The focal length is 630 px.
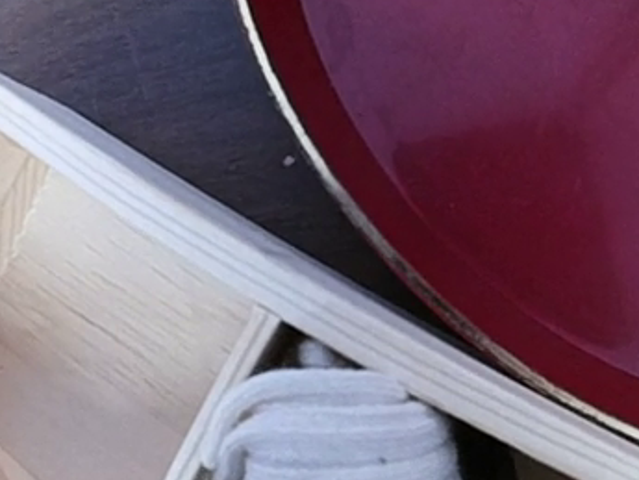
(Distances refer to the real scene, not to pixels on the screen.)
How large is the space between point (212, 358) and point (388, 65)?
7.8 centimetres

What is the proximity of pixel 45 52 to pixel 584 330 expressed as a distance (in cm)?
15.7

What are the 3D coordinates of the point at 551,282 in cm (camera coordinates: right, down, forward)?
(4.9, 1.0, 12.8)

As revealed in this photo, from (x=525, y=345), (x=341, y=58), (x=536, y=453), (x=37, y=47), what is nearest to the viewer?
(x=536, y=453)

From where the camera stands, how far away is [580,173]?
0.13 metres

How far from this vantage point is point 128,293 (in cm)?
14.8

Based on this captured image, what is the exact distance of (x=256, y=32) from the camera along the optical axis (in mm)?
119

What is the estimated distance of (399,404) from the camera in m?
0.09

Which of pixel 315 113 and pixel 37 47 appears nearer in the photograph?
pixel 315 113

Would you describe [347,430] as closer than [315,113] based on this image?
Yes

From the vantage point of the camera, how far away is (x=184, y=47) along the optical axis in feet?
0.50

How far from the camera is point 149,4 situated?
156 millimetres

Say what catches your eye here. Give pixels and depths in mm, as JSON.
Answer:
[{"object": "dark red plate", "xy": [623, 128], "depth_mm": 127}, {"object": "pale wooden grid tray", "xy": [400, 341], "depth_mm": 89}]

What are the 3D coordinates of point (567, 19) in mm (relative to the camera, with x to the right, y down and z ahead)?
(57, -51, 131)

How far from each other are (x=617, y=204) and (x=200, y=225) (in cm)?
8.9

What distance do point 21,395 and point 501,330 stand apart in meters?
0.12

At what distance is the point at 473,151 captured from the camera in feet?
0.43

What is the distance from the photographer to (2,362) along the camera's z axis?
0.15 metres
